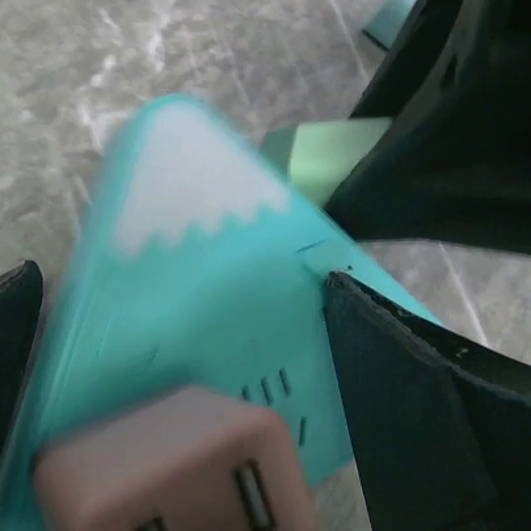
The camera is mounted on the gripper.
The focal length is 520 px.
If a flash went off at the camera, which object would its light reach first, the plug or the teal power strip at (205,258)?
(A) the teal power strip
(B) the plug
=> B
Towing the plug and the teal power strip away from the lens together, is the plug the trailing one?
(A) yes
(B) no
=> A
